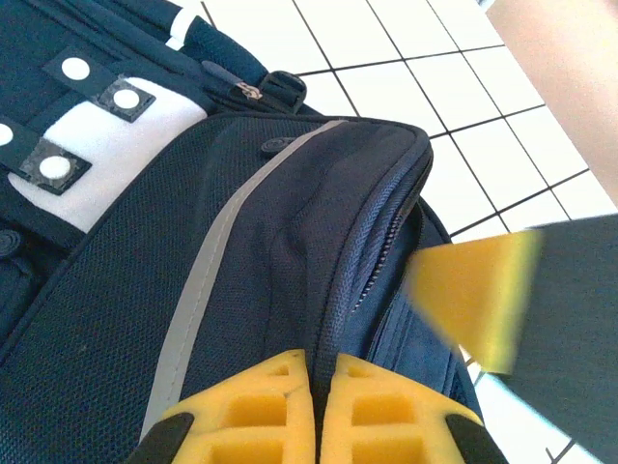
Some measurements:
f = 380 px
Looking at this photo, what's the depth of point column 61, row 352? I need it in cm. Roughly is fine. Roughly 15 cm.
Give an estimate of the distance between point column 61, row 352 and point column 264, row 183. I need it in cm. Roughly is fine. Somewhere around 11 cm.
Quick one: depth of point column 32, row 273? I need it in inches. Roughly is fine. Depth: 7 in.
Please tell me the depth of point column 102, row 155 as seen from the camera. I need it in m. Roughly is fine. Its depth is about 0.22 m.
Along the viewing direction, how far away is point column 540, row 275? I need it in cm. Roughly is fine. 8 cm, roughly.
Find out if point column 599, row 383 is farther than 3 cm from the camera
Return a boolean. True
